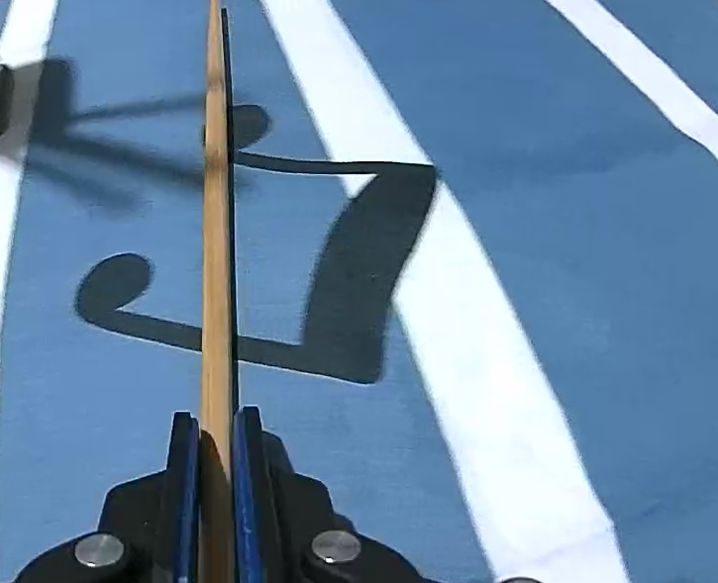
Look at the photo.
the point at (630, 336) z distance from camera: 146 millimeters
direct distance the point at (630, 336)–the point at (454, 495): 62 millimeters
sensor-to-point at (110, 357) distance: 140 millimeters
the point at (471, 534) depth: 117 millimeters
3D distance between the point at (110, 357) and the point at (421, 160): 107 millimeters
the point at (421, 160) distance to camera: 183 millimeters
